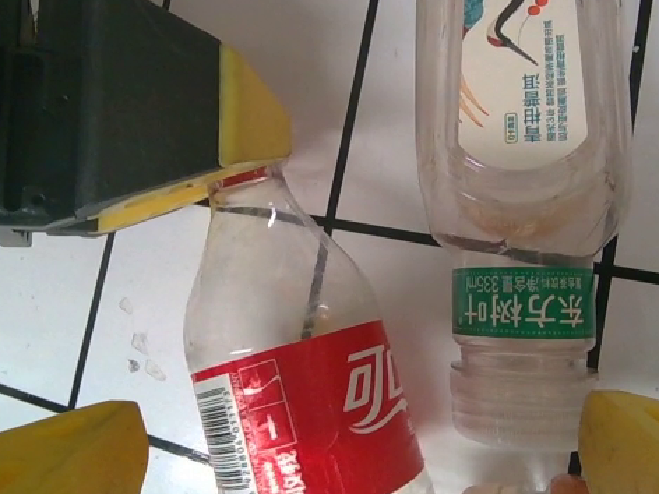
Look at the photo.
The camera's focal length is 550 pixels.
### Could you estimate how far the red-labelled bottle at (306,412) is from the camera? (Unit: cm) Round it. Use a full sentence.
Along the camera's viewing axis, the red-labelled bottle at (306,412) is 15 cm out.

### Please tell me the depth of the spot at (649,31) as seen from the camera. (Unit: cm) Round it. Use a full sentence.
In this image, the depth of the spot at (649,31) is roughly 18 cm.

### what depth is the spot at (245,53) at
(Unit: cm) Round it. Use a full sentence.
Seen from the camera, the spot at (245,53) lies at a depth of 23 cm.

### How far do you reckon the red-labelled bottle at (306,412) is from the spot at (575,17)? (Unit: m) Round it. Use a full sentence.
Between the red-labelled bottle at (306,412) and the spot at (575,17), the distance is 0.12 m.

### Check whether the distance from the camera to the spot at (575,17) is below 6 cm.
No.

